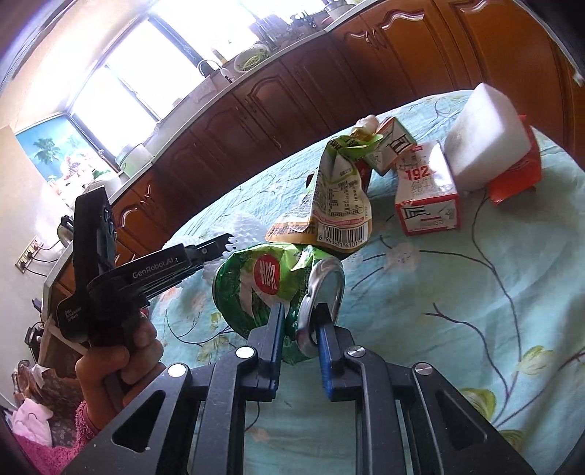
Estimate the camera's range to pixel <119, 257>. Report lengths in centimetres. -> 71.9
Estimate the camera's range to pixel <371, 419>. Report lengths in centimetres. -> 4.7
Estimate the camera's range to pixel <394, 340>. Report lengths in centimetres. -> 11.6
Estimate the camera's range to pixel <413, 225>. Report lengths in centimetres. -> 14.5
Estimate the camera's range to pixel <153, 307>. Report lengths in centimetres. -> 36.8
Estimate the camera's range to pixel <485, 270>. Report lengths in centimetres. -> 10.2
